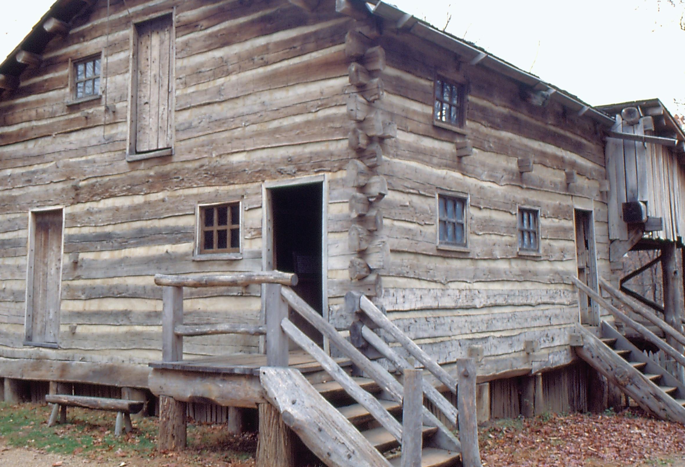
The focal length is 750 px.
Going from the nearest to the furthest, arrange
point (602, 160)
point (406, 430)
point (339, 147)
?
point (406, 430) → point (339, 147) → point (602, 160)

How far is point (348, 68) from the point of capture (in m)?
9.94

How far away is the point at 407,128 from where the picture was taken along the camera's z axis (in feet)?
34.4

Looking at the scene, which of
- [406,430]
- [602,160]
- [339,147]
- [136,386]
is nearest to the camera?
[406,430]

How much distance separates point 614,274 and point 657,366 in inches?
101

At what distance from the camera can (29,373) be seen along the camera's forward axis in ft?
45.1

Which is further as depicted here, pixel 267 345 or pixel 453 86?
pixel 453 86

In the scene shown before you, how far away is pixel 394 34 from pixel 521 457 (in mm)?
5924

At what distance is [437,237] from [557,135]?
4.79 metres

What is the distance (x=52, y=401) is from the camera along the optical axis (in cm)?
1151

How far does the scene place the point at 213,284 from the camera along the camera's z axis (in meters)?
9.05

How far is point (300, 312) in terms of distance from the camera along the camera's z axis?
338 inches

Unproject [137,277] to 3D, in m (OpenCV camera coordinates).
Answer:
(-3.36, 0.72, 12.40)

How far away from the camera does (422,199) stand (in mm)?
10604

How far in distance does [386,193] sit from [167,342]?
3.36m

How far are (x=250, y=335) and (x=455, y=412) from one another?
3572 millimetres

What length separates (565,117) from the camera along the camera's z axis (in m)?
14.6

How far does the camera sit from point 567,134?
573 inches

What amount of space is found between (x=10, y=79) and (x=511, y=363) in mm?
10863

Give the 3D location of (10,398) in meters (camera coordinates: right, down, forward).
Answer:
(-6.12, 3.04, 14.14)

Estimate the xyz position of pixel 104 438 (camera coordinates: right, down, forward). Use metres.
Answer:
(-3.28, 2.82, 10.54)

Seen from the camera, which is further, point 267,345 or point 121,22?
point 121,22

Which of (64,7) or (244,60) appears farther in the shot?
(64,7)
